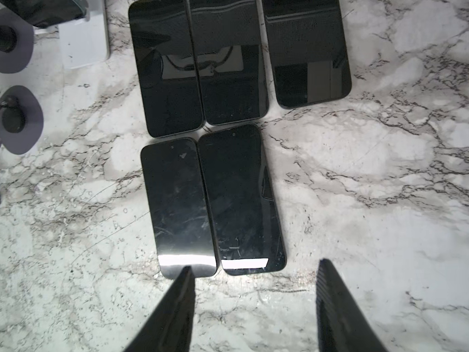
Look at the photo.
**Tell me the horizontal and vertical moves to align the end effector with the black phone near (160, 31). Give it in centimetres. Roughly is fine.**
left 9 and up 8

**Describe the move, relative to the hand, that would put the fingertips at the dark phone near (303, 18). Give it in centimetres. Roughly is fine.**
right 6, up 9 and forward 19

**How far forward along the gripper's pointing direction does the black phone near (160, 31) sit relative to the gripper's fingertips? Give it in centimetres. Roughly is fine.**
22

